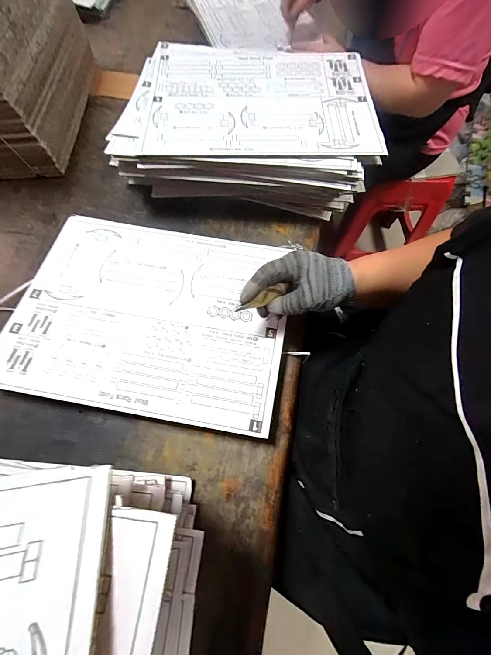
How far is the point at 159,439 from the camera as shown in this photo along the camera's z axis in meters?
0.374

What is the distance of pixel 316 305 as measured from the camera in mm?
309

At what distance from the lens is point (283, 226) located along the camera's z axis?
0.493 meters

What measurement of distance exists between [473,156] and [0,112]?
1.781 meters

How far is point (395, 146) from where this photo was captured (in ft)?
2.322

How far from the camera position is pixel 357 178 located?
1.327 feet

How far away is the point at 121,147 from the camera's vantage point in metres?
0.423

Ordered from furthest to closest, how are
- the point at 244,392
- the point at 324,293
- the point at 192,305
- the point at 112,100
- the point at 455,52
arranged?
the point at 112,100
the point at 455,52
the point at 192,305
the point at 244,392
the point at 324,293

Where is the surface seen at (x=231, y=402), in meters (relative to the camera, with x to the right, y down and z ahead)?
(-0.017, 0.093, 0.351)

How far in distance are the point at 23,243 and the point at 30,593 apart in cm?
52.8

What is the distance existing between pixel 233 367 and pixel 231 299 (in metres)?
0.101

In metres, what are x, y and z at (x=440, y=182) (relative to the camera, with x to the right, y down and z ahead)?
(0.619, -0.457, 0.819)

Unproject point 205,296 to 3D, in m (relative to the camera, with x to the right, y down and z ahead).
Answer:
(-0.057, -0.046, 0.407)

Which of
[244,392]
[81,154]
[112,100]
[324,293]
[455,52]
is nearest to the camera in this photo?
[324,293]

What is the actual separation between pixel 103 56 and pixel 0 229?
0.579m

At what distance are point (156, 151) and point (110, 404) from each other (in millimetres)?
363

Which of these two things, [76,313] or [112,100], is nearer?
[76,313]

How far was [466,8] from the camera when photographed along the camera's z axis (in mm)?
414

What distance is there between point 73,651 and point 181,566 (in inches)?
4.72

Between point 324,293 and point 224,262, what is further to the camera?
point 224,262

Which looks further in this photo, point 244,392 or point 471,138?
point 471,138

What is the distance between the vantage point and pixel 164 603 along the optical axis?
0.742 feet

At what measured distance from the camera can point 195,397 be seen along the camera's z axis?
1.163ft
